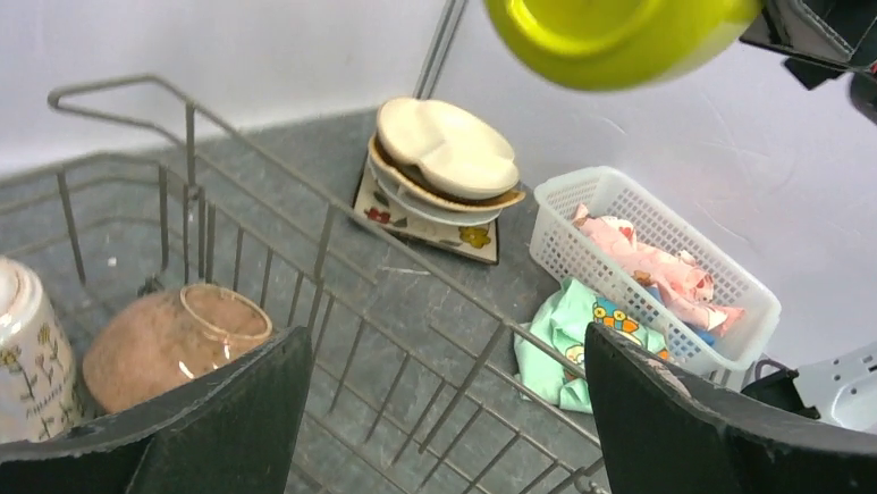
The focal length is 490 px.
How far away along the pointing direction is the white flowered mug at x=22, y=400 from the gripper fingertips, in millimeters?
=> Approximately 36 millimeters.
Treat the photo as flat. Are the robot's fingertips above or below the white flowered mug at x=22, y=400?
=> Above.
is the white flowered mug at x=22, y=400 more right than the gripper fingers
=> No.
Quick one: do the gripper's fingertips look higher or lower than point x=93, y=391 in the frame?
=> Higher.
